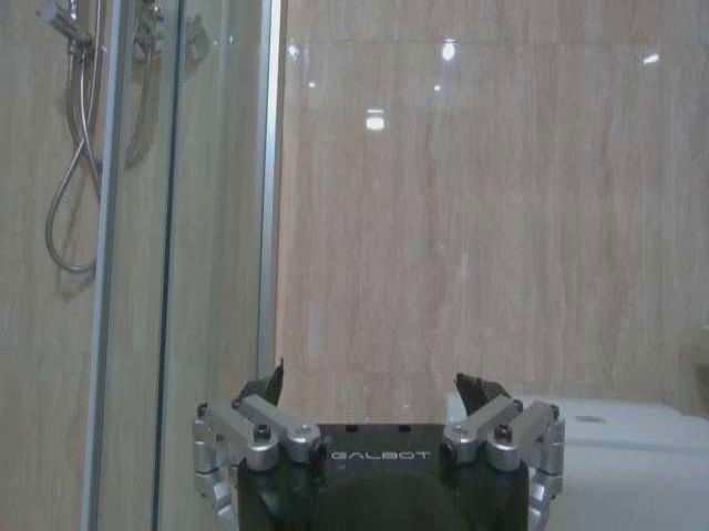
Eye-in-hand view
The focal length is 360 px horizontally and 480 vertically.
Measured from the camera, the closer of the spot at pixel (455, 104) and the spot at pixel (225, 221) is the spot at pixel (225, 221).
Looking through the camera, the spot at pixel (101, 128) is about 0.868 metres away.
The camera sees the spot at pixel (199, 70) at a depth of 0.519 metres.
The spot at pixel (480, 71) sits 0.848 metres from the camera.
The z-distance from the camera to the spot at pixel (343, 415) is 0.761 metres.
The camera sees the spot at pixel (610, 462) at a depth of 0.422 metres.
